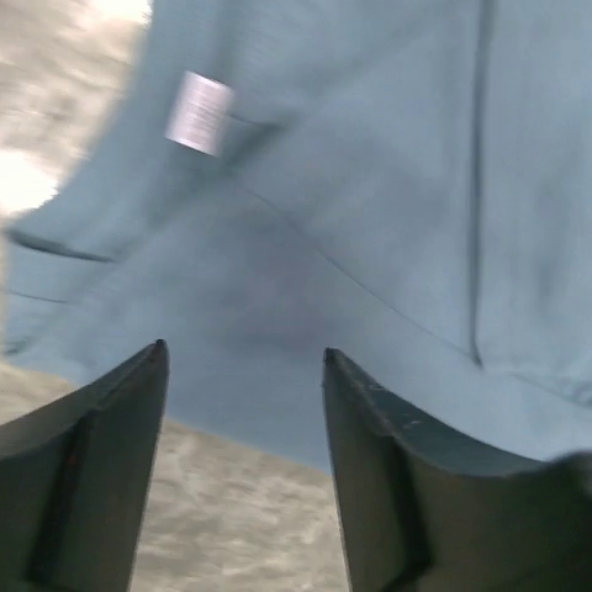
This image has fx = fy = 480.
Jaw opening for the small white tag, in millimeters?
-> 19 millimetres
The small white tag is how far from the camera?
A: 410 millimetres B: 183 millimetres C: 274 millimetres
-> B: 183 millimetres
